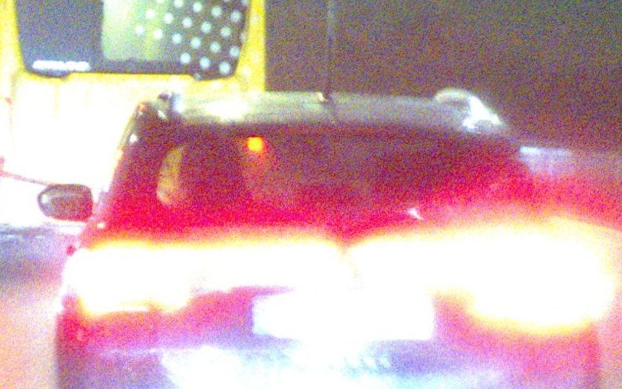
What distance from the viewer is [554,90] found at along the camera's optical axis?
23.0 feet

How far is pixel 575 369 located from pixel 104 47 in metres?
15.3

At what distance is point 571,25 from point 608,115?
0.29m

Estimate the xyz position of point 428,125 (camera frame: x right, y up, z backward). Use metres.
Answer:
(0.34, 0.20, -7.26)

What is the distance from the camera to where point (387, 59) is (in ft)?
23.0

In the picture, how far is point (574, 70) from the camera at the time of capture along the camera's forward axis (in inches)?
272

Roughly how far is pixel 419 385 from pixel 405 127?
74cm

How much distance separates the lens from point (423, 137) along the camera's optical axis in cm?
702

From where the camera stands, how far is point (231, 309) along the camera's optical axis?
691 cm

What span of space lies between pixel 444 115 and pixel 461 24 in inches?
15.1

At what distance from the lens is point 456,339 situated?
6.95 m

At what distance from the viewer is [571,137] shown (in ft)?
23.2

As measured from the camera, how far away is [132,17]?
865 inches

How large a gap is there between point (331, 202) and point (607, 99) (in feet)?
2.79

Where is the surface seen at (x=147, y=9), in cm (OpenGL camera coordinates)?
(-144, 162, -2200)

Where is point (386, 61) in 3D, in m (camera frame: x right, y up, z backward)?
(0.21, 0.37, -6.94)

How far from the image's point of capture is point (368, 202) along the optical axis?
6.99 meters

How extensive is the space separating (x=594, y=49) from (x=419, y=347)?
97 cm
